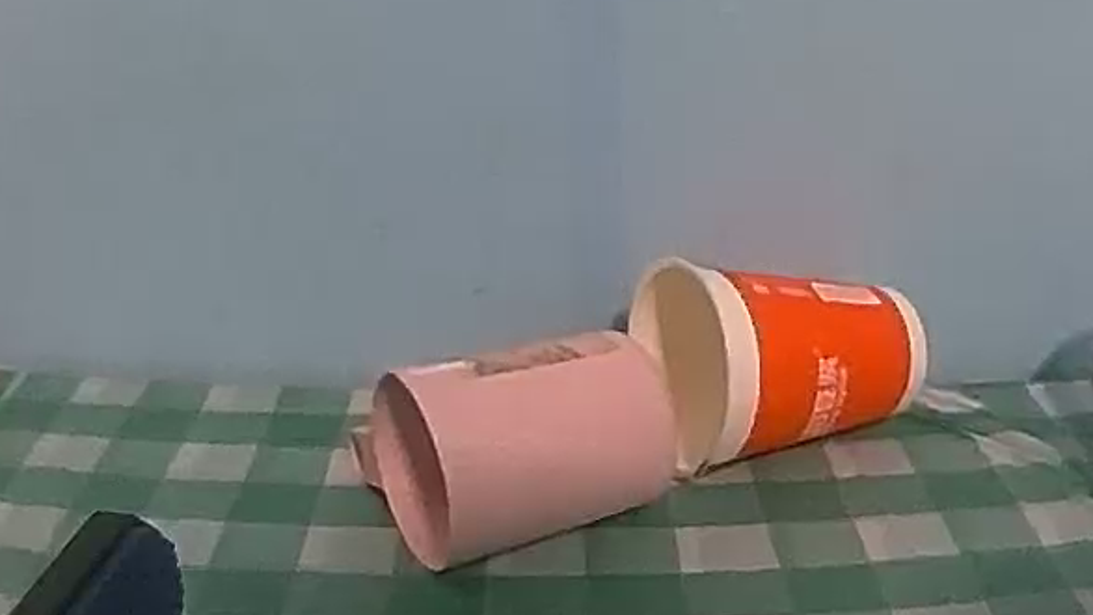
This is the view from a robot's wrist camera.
To put a marker next to the pink roll located at (516, 446) on the side farthest from the orange paper cup located at (773, 362), should it go on the left or right of the pink roll located at (516, 446) in the photo?

left

Where, left or right, would the orange paper cup located at (773, 362) be in a top-bottom flipped copy of the picture?

right

